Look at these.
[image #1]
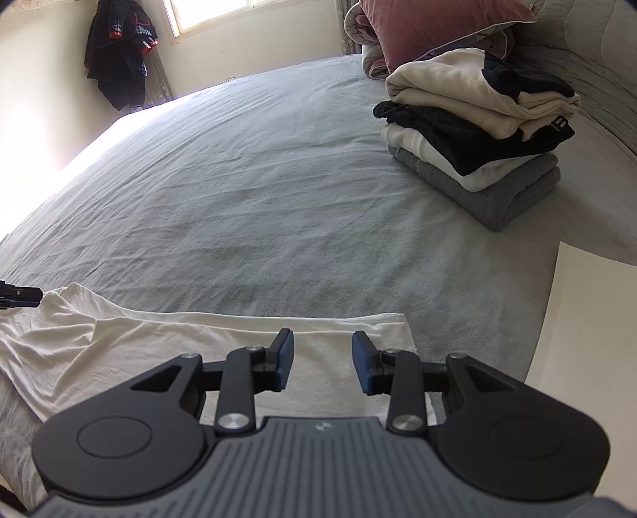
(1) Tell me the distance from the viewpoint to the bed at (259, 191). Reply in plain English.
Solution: Around 0.382 meters.
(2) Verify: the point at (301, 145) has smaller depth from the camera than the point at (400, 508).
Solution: no
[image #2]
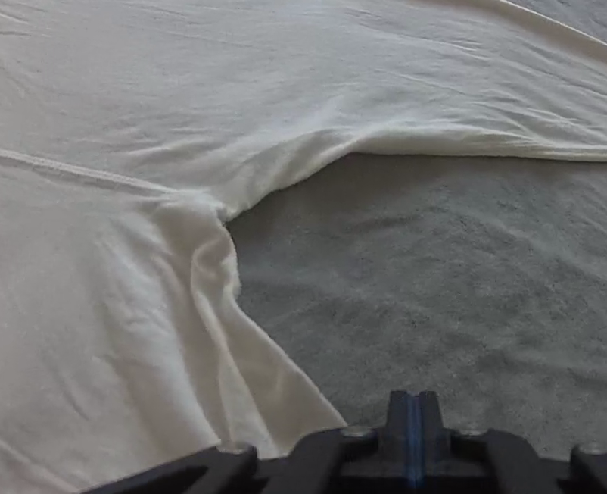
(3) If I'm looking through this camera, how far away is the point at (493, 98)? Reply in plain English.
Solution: Close to 0.281 meters.
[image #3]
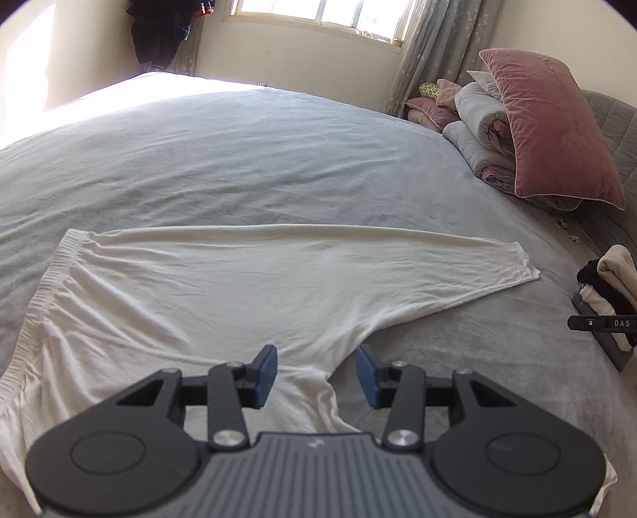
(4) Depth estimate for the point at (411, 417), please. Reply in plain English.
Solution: The depth is 0.068 meters.
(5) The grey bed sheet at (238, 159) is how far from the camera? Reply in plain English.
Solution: About 0.461 meters.
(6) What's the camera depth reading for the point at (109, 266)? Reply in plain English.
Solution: About 0.233 meters.
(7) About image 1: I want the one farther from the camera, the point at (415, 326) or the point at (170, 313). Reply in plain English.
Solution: It would be the point at (170, 313).
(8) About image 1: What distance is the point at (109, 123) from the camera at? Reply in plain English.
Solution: Looks like 1.773 meters.
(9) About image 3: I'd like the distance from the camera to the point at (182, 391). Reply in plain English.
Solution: The camera is 0.086 meters from the point at (182, 391).
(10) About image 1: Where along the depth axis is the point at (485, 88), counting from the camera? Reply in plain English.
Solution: Somewhere near 0.186 meters.
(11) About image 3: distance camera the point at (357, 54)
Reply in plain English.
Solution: Depth: 1.765 meters.
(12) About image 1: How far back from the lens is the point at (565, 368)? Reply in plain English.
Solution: The camera is 0.144 meters from the point at (565, 368).
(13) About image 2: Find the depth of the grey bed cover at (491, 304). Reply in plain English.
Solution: The depth is 0.208 meters.
